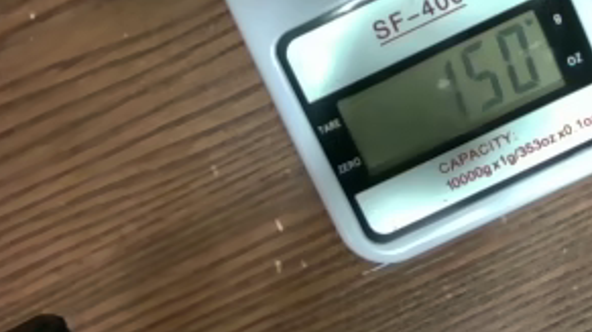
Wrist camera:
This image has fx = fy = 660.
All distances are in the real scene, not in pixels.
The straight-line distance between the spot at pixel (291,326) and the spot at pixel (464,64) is 8 cm.
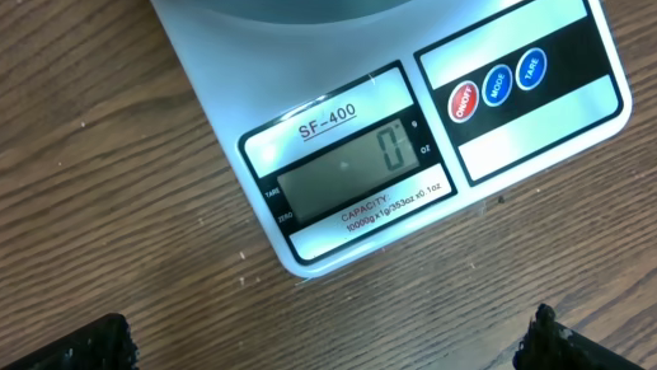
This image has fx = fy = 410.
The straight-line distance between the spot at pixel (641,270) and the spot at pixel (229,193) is 18 cm.
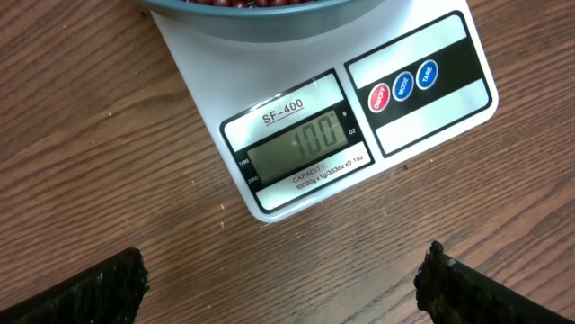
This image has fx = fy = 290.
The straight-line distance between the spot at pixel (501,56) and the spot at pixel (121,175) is 24 cm.
